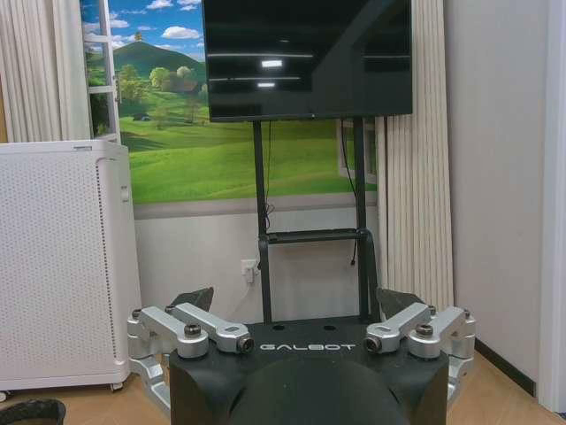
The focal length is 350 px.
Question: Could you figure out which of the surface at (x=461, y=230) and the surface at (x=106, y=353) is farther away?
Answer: The surface at (x=461, y=230).

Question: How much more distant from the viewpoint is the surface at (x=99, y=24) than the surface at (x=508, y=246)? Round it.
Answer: 0.4 m.

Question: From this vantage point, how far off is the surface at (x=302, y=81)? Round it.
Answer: 1.6 m.

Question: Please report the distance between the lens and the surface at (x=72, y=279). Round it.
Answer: 1.4 m.

